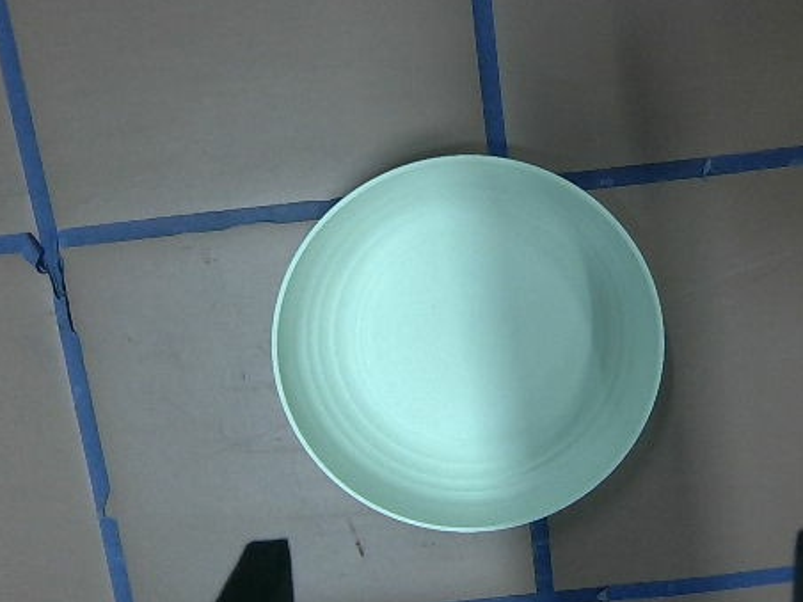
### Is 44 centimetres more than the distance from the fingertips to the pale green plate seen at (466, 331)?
yes

